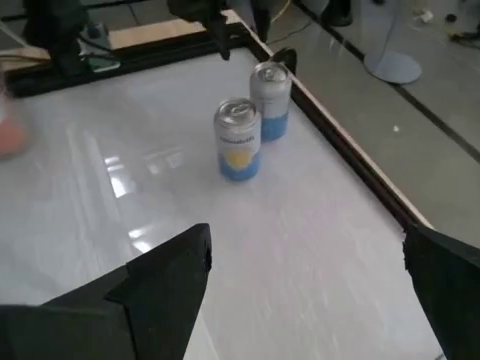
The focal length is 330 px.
How much approach distance remains between the fingertips and the can at (237, 116)? In centimeters, please. Just the number. Answer: 35.0
Give the lateral move that would center the gripper on the can at (237, 116). In centimeters, please. Answer: 7.0 to the left
